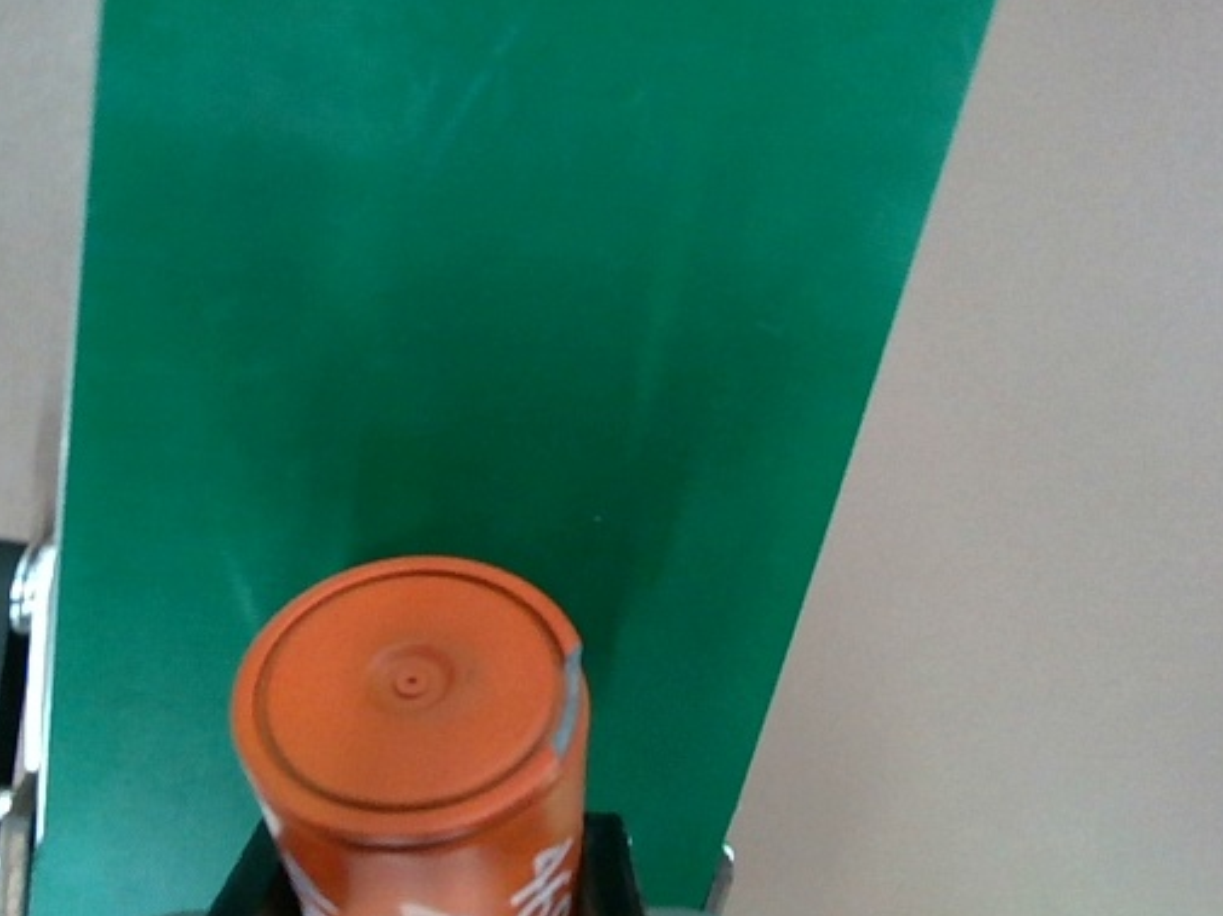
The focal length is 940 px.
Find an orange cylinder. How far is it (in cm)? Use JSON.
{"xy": [422, 815], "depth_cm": 10.9}
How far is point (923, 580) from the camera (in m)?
0.287
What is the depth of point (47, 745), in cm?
18.4
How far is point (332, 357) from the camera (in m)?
0.168
